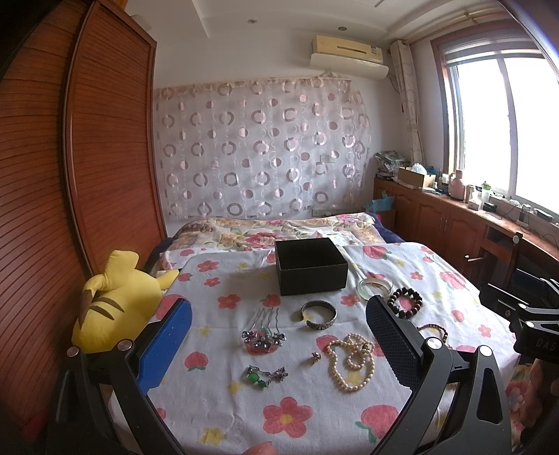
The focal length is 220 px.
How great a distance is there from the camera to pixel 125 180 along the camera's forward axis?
83.9 centimetres

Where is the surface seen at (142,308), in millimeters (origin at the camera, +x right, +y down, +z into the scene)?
(-428, 221, 550)

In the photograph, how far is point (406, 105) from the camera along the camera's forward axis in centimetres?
166.5

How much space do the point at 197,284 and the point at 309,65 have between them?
2.310 meters

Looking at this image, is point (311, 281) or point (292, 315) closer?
point (292, 315)

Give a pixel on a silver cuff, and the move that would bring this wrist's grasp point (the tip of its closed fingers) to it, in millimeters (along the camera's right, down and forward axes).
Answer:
(319, 314), offset (67, 93, 210)

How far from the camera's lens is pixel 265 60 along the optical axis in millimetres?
1669

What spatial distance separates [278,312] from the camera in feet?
1.148

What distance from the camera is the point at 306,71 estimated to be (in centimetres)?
175.1

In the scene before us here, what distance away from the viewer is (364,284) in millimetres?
409

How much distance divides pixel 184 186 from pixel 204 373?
7.143 ft

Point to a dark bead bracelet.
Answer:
(404, 302)

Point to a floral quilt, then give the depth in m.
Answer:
[280, 228], 1.488 m

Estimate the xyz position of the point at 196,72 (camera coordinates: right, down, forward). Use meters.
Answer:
(-0.862, -1.731, 1.632)

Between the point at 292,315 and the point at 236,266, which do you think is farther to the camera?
the point at 236,266

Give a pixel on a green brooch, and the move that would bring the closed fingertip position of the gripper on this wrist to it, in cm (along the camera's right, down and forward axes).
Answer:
(260, 376), offset (-2.3, 14.2, 10.3)

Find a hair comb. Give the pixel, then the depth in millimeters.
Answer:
[265, 344], 275 millimeters

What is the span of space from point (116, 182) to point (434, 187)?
2.318 metres

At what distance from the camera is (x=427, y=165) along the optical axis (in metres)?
1.797

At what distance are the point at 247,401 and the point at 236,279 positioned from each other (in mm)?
278

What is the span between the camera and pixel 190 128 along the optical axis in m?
1.855

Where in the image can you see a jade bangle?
(374,288)

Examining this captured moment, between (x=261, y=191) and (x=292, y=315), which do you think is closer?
(x=292, y=315)
